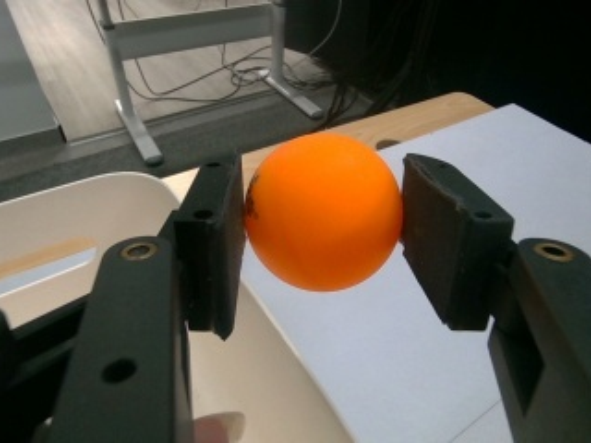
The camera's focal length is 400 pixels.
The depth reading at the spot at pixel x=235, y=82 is 218 centimeters.
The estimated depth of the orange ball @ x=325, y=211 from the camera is 10 centimeters.
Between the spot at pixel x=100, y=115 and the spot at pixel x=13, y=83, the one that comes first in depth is the spot at pixel x=13, y=83.
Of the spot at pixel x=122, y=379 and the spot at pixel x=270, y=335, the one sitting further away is the spot at pixel x=270, y=335.
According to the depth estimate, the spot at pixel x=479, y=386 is 31 centimeters from the camera.
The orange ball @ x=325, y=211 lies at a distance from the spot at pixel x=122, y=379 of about 6 centimeters.
